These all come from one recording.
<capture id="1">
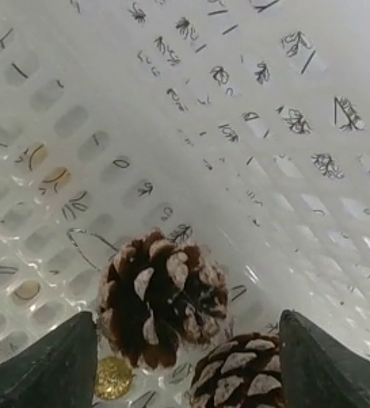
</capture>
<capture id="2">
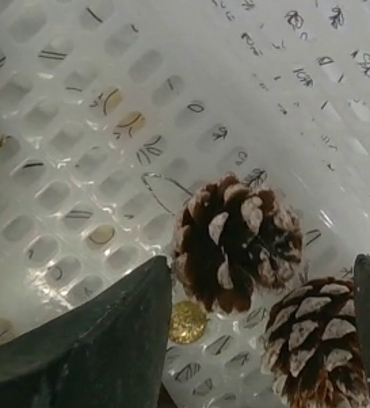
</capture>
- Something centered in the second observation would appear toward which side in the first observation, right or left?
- left
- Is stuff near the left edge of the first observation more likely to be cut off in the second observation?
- no
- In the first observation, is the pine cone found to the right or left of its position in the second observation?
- left
